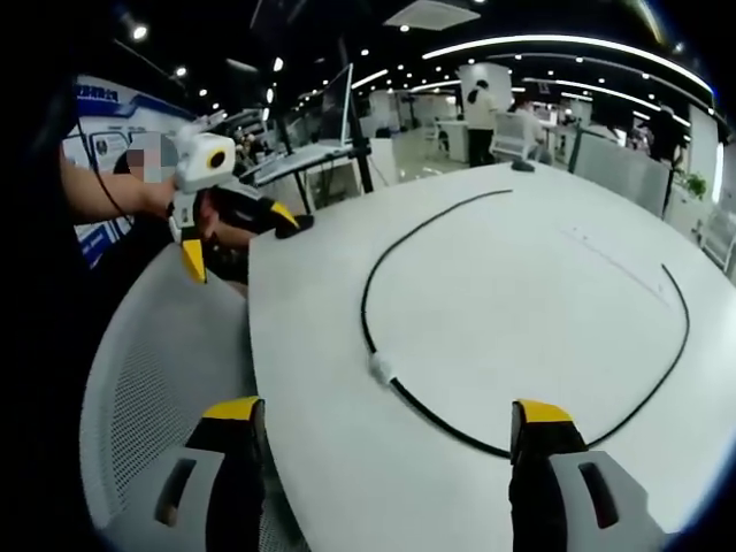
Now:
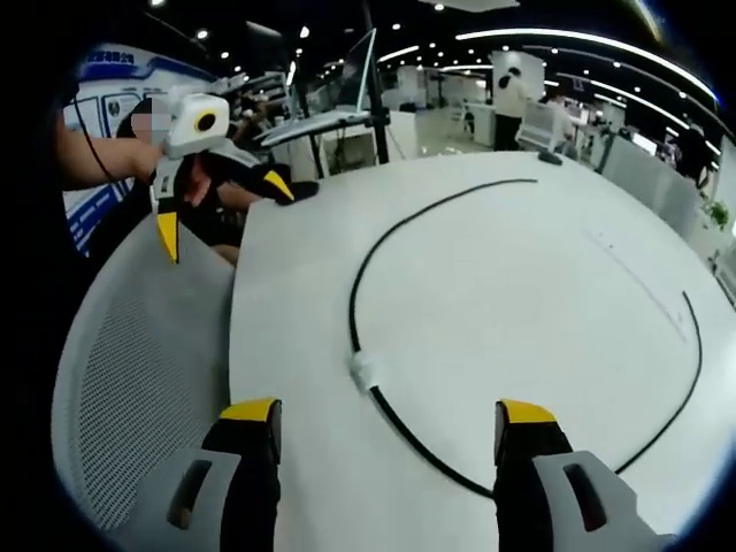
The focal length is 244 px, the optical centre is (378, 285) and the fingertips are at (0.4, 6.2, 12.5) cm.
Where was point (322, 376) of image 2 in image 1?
[346, 377]
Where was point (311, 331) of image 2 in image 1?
[329, 342]
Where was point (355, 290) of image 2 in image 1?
[364, 303]
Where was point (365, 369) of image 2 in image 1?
[383, 365]
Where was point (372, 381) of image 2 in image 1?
[391, 374]
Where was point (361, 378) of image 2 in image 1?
[382, 373]
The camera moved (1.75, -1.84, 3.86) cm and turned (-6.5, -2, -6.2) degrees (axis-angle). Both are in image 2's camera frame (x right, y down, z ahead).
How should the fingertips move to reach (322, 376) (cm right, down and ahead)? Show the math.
Same point in image 1: (346, 377)
Lens distortion: small
Corrected for the turn = (346, 377) rotated by (6.5, 2, 6.2) degrees = (348, 343)
Parallax in y = 343 - 376 = -33 px
Pixels from centre = 343 - 285 = 58 px
Depth = (focal length × move down - pixels from centre × move ahead) / parallax = (244 × (-1.84) - 58 × 3.86) / (-33) = (-448.96 - 223.88) / (-33) = -672.84 / (-33) = 20.4 cm
Right of the camera ≈ -5.0 cm
Down from the camera ≈ 8.2 cm
Offset = (right, down, depth) - fingertips = (-5.0, 8.2, 20.4) - (0.4, 6.2, 12.5) = (-5.4, 2.0, 7.9) cm
Between the fingers? no
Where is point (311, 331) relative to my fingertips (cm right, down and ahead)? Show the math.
Same point in image 1: (329, 342)
Lens distortion: too large to triangulate
Depth by eye ≈ 23.9 cm
Right of the camera ≈ -6.8 cm
Down from the camera ≈ 4.8 cm
Offset = (right, down, depth) - fingertips = (-6.8, 4.8, 23.9) - (0.4, 6.2, 12.5) = (-7.2, -1.4, 11.4) cm
Between the fingers? no
